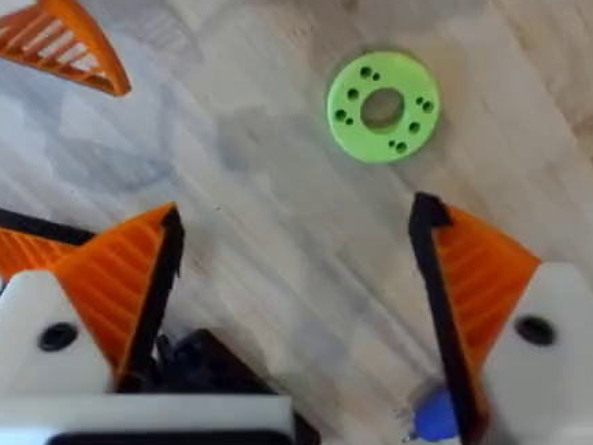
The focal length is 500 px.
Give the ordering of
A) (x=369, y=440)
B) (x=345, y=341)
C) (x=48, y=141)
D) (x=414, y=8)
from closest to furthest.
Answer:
(x=414, y=8), (x=48, y=141), (x=345, y=341), (x=369, y=440)

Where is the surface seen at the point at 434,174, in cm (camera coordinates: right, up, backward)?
(12.0, 4.2, -43.8)

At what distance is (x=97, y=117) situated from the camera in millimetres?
415

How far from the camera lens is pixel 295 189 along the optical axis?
0.442m

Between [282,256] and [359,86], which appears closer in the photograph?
[359,86]

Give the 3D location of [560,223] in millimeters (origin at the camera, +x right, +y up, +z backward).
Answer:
(238, -1, -458)

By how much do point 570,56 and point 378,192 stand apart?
18.4 cm

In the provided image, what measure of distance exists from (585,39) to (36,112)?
0.448m

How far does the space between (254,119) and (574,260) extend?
1.061 ft

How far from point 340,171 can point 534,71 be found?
0.174 meters

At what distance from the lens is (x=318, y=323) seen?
1.642 feet

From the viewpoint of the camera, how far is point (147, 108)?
1.352ft

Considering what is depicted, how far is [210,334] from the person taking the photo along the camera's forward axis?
1.644 feet

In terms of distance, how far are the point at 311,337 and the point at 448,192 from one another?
0.642ft

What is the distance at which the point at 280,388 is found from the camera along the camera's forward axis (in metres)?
0.535

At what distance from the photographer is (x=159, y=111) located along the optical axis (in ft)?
1.355

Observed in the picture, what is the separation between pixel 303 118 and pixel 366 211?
10.2 centimetres

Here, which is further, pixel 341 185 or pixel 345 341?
pixel 345 341

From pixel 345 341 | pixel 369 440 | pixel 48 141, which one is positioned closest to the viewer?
pixel 48 141

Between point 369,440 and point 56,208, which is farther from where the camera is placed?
point 369,440

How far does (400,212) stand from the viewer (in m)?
0.452

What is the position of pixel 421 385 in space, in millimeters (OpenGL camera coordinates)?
(130, -171, -534)

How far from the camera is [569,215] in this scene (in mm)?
455
